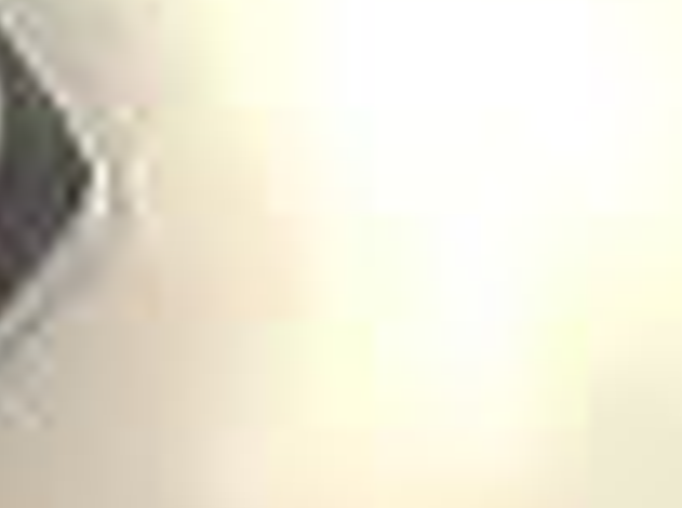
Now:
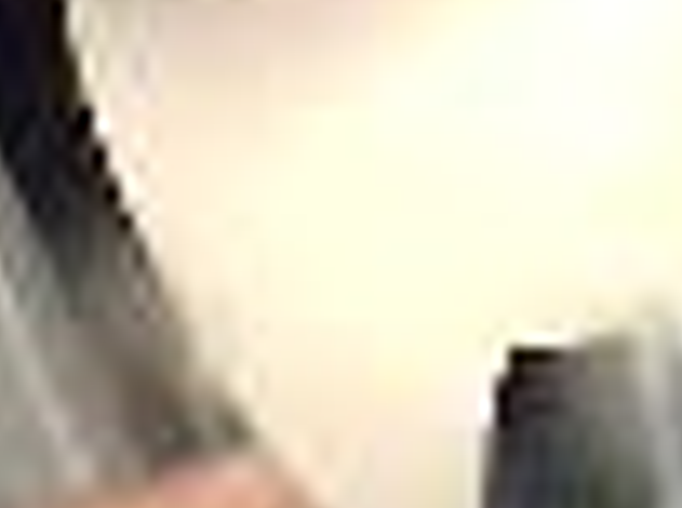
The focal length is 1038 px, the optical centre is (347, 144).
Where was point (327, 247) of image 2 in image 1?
out of view
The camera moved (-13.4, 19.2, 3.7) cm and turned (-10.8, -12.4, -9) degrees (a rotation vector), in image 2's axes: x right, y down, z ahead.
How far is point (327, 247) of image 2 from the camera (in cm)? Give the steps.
In image 1: out of view, so can't triangulate
Depth ≈ 41.1 cm
